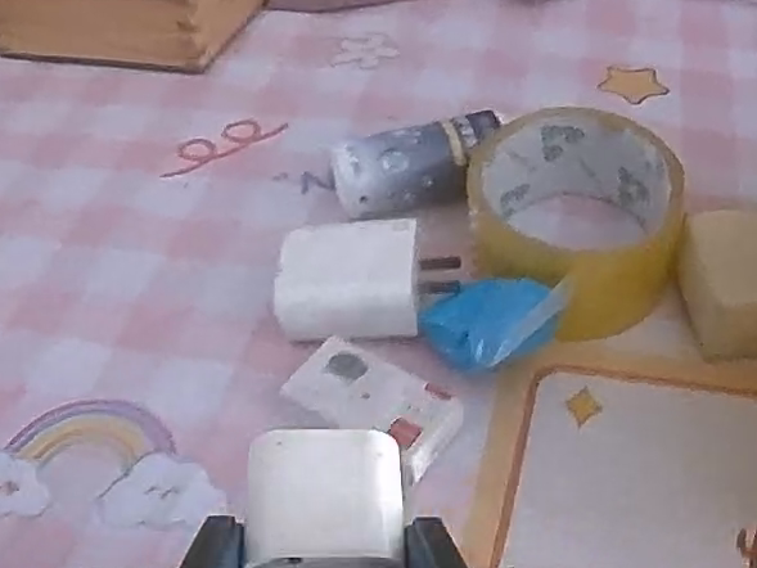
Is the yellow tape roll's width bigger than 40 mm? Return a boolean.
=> true
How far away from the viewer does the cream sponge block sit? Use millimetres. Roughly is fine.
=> 321 mm
